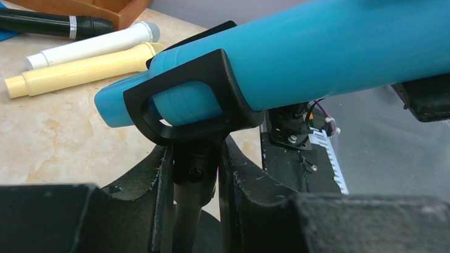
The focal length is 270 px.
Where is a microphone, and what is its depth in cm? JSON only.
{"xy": [362, 40], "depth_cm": 7.2}
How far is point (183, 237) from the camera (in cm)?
13.2
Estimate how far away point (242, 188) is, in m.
0.079
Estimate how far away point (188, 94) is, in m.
0.095
